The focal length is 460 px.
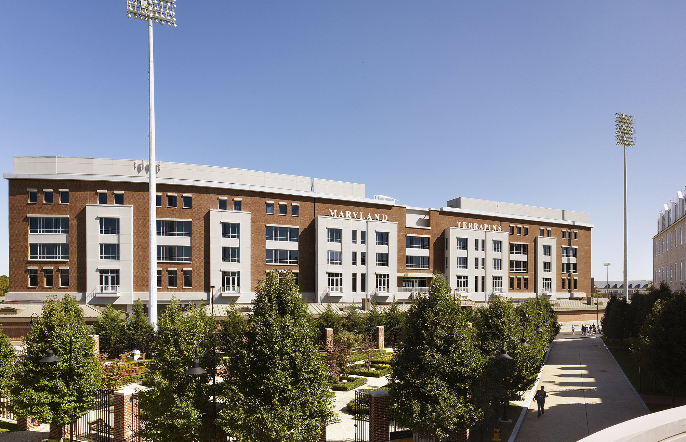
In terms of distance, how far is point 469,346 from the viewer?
1810 centimetres

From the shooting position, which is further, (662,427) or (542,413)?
(542,413)

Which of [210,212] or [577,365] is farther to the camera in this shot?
[210,212]

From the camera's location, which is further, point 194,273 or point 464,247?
point 464,247

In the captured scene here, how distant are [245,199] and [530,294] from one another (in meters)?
50.7

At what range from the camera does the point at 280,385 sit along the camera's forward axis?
627 inches

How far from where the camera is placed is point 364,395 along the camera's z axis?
79.1 ft

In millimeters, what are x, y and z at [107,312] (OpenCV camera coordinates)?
(-21404, 8427, 43614)

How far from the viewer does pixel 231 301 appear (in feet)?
190

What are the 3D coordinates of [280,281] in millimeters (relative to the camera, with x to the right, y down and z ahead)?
(-2424, 2413, 18350)

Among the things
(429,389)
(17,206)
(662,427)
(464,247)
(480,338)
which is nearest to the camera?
(662,427)

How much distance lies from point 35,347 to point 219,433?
10.3 m

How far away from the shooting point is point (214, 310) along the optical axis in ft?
184

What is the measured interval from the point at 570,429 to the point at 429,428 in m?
9.46

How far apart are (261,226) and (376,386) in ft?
109

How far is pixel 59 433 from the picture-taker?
71.5 feet

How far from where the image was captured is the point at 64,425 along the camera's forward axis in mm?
21009

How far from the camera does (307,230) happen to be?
207 ft

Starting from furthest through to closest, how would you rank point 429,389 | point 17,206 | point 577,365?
point 17,206 → point 577,365 → point 429,389

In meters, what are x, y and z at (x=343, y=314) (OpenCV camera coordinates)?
(0.11, 11.50, 56.26)

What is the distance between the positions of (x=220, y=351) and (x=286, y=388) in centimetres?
1273

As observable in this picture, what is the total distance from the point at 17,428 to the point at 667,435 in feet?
96.0

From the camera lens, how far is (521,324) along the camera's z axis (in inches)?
1228
